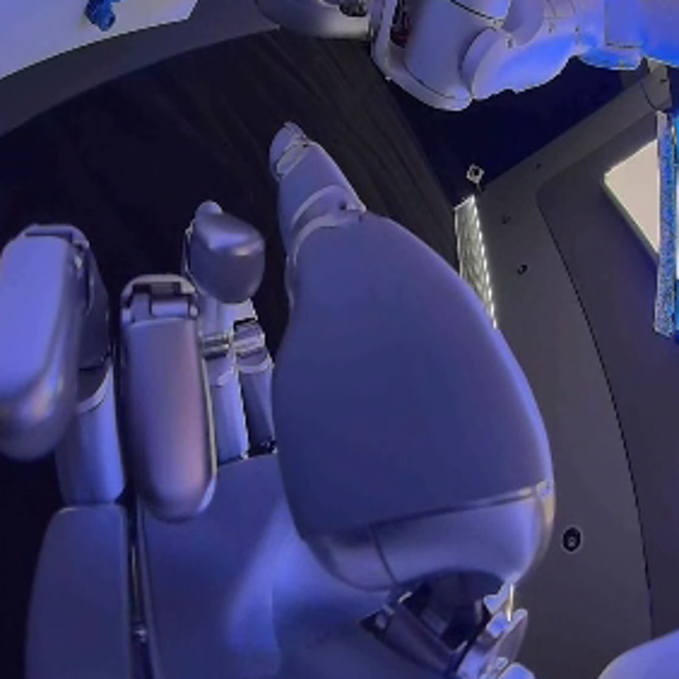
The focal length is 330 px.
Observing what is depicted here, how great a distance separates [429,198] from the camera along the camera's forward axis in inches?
100.98

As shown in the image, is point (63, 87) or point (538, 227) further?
point (538, 227)

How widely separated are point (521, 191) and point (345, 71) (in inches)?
63.17

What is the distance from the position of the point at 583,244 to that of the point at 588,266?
0.533ft

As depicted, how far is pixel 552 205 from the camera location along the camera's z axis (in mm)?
2024

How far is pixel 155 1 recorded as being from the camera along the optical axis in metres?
0.207

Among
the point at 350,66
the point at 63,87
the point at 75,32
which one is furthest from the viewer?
the point at 350,66

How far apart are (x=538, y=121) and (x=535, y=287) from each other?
1.415 meters

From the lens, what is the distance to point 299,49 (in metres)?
1.396

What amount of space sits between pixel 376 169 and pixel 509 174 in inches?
58.85

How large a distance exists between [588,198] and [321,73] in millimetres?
1930

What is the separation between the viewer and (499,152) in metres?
2.478

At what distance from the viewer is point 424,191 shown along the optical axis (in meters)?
2.539

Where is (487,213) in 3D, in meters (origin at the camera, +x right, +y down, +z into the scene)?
(1.261, -0.799, 2.494)

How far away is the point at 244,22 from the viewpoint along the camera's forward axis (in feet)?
1.424

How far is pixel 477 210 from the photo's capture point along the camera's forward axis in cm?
258.8

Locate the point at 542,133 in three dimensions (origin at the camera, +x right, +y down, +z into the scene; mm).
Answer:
(1860, -1355, 2338)

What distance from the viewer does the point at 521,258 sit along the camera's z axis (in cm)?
202.0

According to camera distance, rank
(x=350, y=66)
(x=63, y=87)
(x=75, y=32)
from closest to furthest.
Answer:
(x=75, y=32) → (x=63, y=87) → (x=350, y=66)

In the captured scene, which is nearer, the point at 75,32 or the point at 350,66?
the point at 75,32

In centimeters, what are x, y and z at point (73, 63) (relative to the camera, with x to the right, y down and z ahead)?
(-24.4, -19.3, 18.4)

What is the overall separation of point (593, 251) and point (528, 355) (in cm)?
68.5

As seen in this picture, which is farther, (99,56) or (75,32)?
(99,56)
